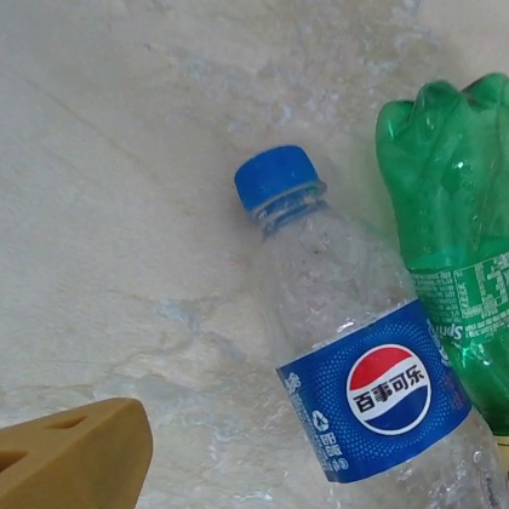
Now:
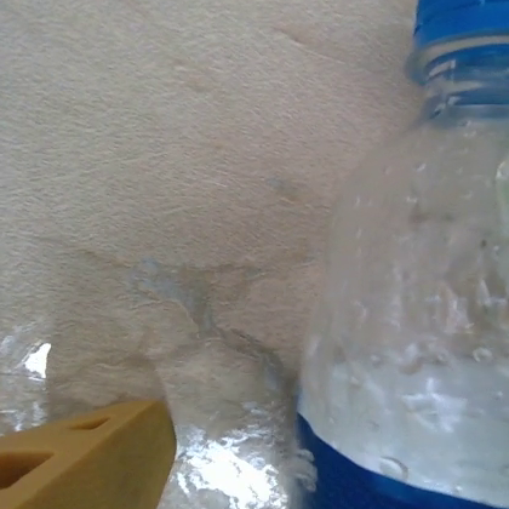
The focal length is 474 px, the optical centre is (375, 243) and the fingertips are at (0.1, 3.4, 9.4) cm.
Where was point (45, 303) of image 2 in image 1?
[111, 323]
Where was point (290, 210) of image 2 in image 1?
[234, 268]
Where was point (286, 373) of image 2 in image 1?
[238, 354]
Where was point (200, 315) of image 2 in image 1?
[191, 324]
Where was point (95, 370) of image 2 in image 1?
[136, 357]
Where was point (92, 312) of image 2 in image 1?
[136, 326]
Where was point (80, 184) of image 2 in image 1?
[131, 261]
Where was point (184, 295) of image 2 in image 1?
[183, 314]
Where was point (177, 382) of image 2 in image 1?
[180, 362]
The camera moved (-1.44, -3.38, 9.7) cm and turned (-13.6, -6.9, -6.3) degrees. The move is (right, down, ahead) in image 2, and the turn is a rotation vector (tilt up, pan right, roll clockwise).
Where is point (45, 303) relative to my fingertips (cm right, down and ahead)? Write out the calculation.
Match in image 1: (111, 323)
Lens distortion: small
Corrected for the turn = (111, 323) rotated by (13.6, 6.9, 6.3) degrees = (182, 184)
Parallax in x = 182 - 45 = 137 px
Pixels from centre = 182 - 375 = -193 px
Depth = (focal length · move right - pixels from centre · move ahead) / parallax = (474 · (-1.44) - (-193) · 9.7) / 137 = (-682.56 - (-1872.1)) / 137 = 1189.54 / 137 = 8.7 cm
Right of the camera = (x - centre x) · depth / focal length = (45 - 375) · 8.7 / 474 = -6.1 cm
Down from the camera = (y - centre y) · depth / focal length = (303 - 243) · 8.7 / 474 = 1.1 cm
From the fingertips = (right, down, depth) - fingertips = (-6.1, 1.1, 8.7) - (0.1, 3.4, 9.4) = (-6.2, -2.3, -0.7) cm
Is that point where the fingertips would close? no
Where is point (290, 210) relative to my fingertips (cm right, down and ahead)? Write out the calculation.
Match in image 1: (234, 268)
Lens distortion: small
Corrected for the turn = (234, 268) rotated by (13.6, 6.9, 6.3) degrees = (297, 143)
Parallax in y = 143 - 210 = -67 px
Pixels from centre = 143 - 243 = -100 px
Depth = (focal length · move down - pixels from centre · move ahead) / parallax = (474 · (-3.38) - (-100) · 9.7) / (-67) = (-1602.12 - (-970)) / (-67) = -632.12 / (-67) = 9.4 cm
Right of the camera = (x - centre x) · depth / focal length = (290 - 375) · 9.4 / 474 = -1.7 cm
Down from the camera = (y - centre y) · depth / focal length = (210 - 243) · 9.4 / 474 = -0.7 cm
From the fingertips = (right, down, depth) - fingertips = (-1.7, -0.7, 9.4) - (0.1, 3.4, 9.4) = (-1.8, -4.1, 0.0) cm
Is that point where the fingertips would close? no
